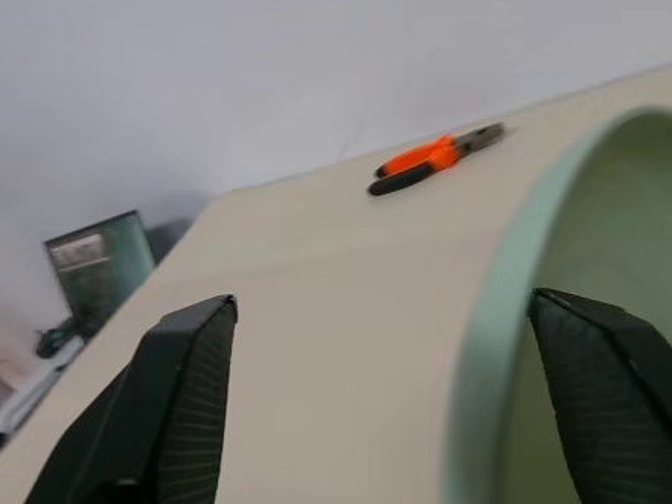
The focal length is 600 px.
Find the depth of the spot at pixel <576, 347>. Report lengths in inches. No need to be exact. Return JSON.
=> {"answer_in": 3}
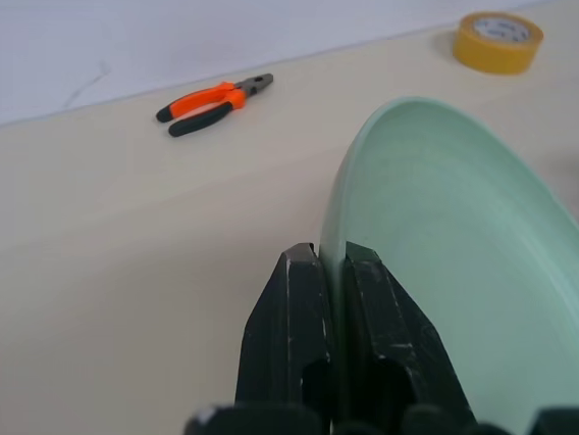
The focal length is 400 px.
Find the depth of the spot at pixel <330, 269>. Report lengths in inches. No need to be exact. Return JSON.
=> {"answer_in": 3}
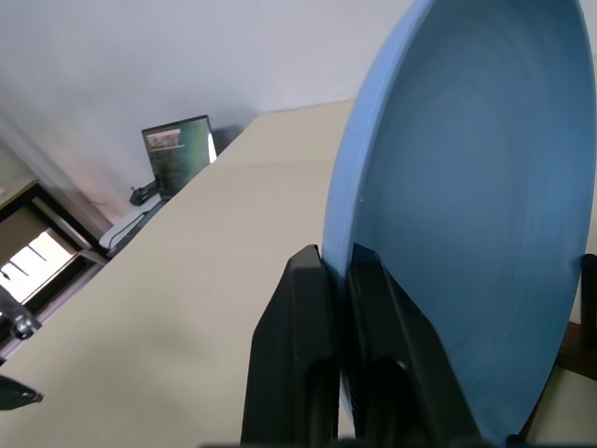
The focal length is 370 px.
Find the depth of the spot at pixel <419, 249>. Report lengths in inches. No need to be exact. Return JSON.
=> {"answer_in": 5}
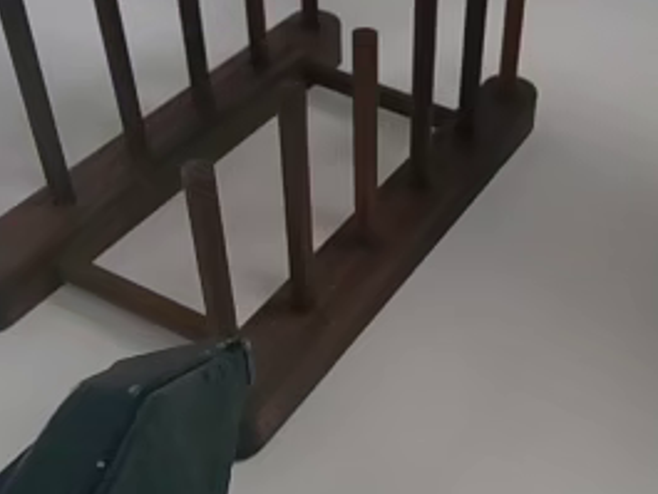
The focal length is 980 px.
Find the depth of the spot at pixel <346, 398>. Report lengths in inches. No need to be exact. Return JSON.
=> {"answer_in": 11}
